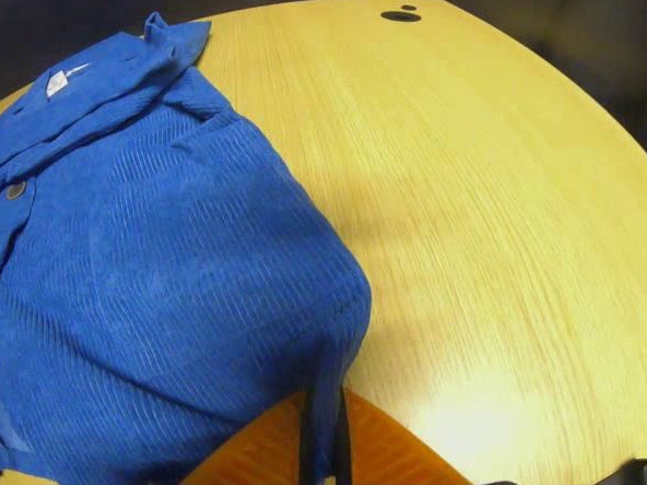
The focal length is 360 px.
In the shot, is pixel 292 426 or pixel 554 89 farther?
pixel 554 89

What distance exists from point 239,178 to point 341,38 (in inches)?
10.56

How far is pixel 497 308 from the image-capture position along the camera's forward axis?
0.529 feet

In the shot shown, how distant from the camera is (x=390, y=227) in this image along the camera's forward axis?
19.2 centimetres

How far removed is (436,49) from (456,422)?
0.390 meters

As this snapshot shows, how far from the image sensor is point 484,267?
0.175 meters

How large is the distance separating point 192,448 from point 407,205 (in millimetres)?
184

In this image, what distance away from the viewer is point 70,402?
123 mm

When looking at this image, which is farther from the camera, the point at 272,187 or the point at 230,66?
the point at 230,66

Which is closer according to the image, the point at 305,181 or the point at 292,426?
the point at 292,426

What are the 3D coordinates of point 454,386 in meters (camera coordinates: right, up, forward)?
(0.062, -0.075, 0.142)

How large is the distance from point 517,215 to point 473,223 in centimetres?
3.3

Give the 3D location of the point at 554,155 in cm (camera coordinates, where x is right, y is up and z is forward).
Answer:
(17.9, 8.1, 22.0)

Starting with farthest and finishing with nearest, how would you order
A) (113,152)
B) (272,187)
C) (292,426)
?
(113,152) > (272,187) > (292,426)

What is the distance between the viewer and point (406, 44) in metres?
0.325

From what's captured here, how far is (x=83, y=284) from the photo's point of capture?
0.168 meters

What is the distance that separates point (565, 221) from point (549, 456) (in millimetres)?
161

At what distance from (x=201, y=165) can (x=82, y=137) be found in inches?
5.20

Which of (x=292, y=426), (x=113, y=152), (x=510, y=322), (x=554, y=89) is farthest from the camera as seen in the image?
(x=554, y=89)

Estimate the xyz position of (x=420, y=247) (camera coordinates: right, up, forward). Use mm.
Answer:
(52, -3, 184)

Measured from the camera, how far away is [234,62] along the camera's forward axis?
317 mm

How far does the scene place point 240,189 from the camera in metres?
0.199

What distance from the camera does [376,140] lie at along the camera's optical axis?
0.232 m
